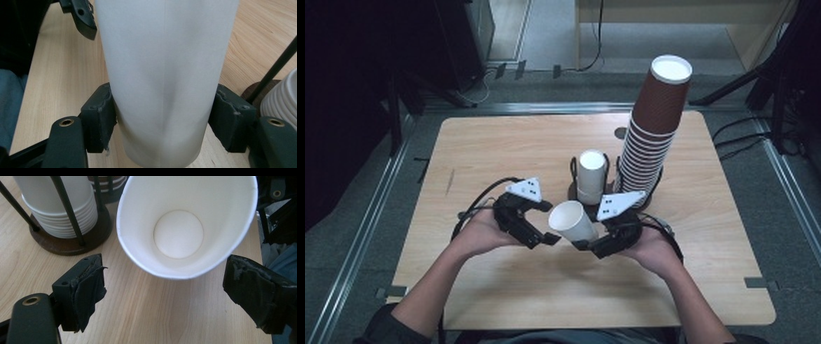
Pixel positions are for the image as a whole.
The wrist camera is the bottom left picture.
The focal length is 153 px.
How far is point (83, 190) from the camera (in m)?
0.166
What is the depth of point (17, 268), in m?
0.187
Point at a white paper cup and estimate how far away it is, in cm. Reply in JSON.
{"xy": [185, 228], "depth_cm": 14.0}
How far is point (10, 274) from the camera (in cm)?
18.2
